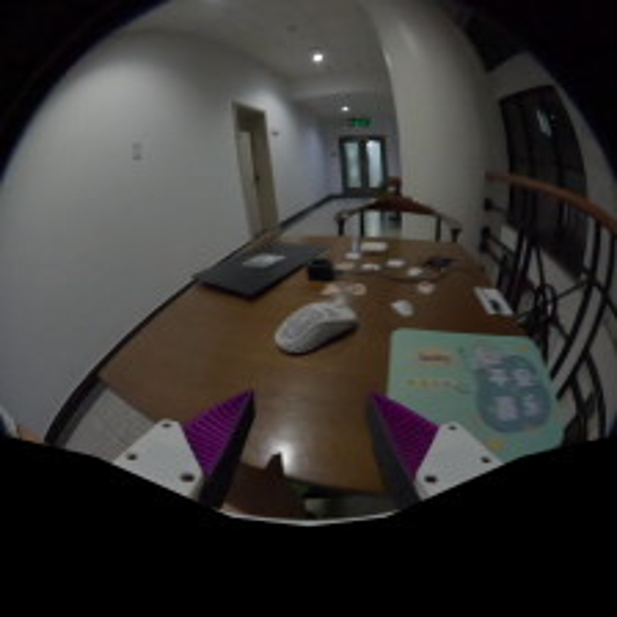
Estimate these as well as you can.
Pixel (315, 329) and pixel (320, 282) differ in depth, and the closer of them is pixel (315, 329).
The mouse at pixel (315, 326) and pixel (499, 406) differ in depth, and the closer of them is pixel (499, 406).
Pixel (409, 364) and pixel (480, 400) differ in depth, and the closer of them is pixel (480, 400).
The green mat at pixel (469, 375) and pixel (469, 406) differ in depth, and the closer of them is pixel (469, 406).
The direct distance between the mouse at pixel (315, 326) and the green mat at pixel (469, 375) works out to 21.4 cm.
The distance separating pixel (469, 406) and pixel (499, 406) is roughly 4.5 cm.
